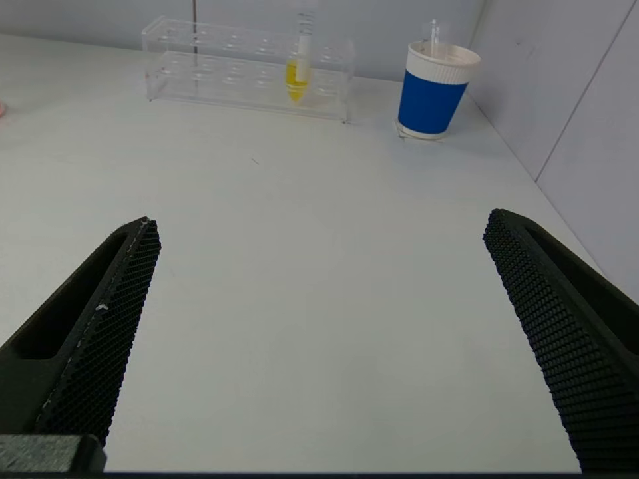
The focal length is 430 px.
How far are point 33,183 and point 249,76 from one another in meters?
0.33

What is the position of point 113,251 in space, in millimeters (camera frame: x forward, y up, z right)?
(107, -3, -53)

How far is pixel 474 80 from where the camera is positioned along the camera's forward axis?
64.6cm

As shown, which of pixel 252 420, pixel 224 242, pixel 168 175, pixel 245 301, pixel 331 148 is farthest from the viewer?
pixel 331 148

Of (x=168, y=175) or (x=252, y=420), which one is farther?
(x=168, y=175)

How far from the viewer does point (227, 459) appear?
0.656ft

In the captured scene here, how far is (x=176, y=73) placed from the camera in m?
0.56

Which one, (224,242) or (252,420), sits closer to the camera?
(252,420)

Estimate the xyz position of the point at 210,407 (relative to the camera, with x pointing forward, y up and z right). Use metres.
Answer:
(0.219, -0.087, -0.056)

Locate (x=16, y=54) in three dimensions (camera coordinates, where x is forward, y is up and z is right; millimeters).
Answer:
(551, 248, -405)

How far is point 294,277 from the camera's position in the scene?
11.97 inches

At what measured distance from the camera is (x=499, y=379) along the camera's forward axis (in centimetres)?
26.3

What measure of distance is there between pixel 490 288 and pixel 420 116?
0.801 ft

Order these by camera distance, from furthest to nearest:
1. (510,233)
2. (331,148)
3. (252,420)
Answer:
(331,148), (252,420), (510,233)

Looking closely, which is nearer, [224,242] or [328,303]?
[328,303]

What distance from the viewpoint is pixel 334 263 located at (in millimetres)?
321

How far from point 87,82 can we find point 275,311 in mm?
418

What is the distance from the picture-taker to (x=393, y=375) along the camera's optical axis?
0.830 feet

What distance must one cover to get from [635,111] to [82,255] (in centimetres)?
42.5

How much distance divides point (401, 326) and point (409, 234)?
0.10 metres

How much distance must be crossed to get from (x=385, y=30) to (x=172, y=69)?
1.019 ft

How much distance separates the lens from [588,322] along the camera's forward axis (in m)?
0.08

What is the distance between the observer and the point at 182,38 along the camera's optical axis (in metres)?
0.63
